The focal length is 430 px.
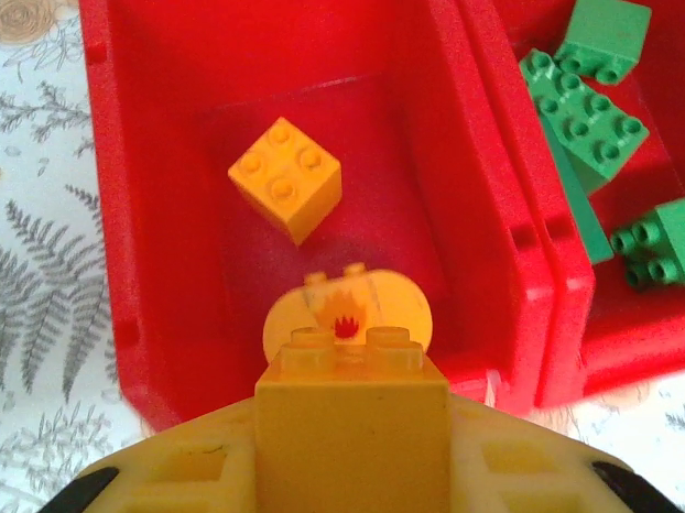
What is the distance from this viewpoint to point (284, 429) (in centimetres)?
6.7

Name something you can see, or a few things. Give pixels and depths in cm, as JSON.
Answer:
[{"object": "orange brick", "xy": [351, 419], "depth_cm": 6.8}, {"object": "square brick", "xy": [285, 192], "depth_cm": 16.2}]

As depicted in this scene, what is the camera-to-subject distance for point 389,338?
86 millimetres

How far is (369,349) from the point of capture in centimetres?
8.0

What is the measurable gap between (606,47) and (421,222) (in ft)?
0.354

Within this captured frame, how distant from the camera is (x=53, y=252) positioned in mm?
206

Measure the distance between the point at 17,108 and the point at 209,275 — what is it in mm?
151

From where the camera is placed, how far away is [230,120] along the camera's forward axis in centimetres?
21.3

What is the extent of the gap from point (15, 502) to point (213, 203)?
153mm

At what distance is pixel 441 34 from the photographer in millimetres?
135

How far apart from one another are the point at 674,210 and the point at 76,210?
0.264 m

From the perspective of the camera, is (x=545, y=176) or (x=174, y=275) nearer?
(x=545, y=176)

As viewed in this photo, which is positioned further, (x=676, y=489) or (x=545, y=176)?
(x=676, y=489)

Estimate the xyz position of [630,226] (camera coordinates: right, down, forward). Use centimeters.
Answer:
(12.3, -1.3, 18.1)

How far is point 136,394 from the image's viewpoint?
114 mm

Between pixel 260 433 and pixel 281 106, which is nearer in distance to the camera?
pixel 260 433

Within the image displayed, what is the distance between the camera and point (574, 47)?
184 mm

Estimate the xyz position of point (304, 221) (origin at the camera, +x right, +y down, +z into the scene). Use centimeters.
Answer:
(-1.6, -1.4, 18.0)
